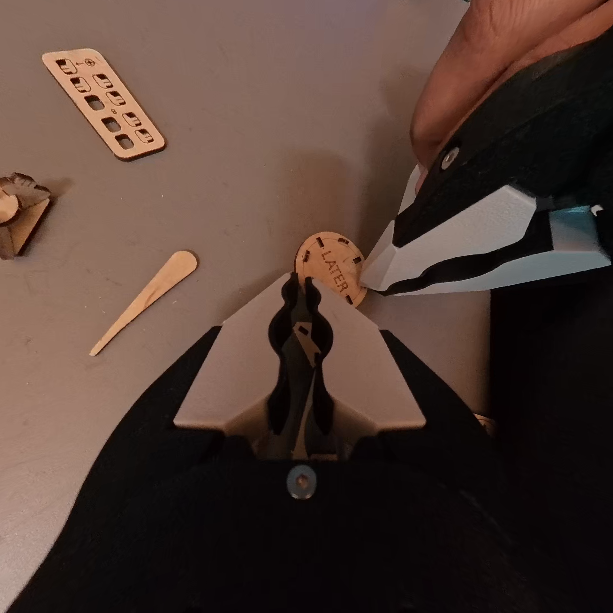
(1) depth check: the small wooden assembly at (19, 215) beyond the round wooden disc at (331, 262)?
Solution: no
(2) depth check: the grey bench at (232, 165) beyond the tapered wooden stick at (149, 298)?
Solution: yes
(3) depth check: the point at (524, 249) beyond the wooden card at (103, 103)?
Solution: no
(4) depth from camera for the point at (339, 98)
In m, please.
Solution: 0.191 m
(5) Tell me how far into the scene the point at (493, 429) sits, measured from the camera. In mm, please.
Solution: 195 mm
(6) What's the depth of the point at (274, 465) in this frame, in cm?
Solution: 5.3 cm
